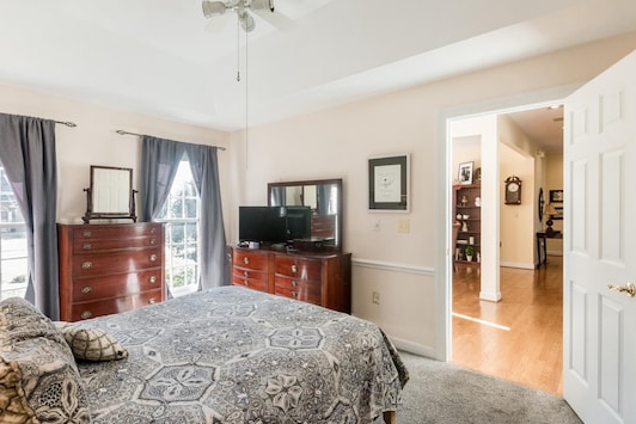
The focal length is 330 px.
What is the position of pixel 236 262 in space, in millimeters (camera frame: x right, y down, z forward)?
(-1045, 629, 4143)

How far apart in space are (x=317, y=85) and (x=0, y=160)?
3035 millimetres

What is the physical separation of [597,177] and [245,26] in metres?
2.37

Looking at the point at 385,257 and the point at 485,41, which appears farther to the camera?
the point at 385,257

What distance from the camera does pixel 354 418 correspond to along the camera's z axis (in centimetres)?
178

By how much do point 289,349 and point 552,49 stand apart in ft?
9.05

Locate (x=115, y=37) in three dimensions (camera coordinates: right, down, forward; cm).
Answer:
(-179, -154, 280)

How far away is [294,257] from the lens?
140 inches

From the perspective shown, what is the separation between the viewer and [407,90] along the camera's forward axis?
325cm

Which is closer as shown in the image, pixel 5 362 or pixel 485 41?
pixel 5 362

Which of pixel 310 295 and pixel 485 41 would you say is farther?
pixel 310 295

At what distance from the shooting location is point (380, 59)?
2.66 meters

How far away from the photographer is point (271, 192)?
4.37 metres

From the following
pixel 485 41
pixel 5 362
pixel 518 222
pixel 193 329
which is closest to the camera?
pixel 5 362

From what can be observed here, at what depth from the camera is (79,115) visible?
3443mm

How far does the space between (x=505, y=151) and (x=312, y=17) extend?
6282mm

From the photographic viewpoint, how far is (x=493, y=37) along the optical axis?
7.52 feet

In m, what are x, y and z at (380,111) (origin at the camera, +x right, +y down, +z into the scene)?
(0.63, -1.04, 3.44)

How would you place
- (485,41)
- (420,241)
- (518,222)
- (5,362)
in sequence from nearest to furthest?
(5,362) < (485,41) < (420,241) < (518,222)

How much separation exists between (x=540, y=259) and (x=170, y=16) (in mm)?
8723

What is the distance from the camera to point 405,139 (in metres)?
3.29

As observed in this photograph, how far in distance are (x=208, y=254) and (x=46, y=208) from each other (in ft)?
6.52

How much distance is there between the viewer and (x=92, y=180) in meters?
3.38
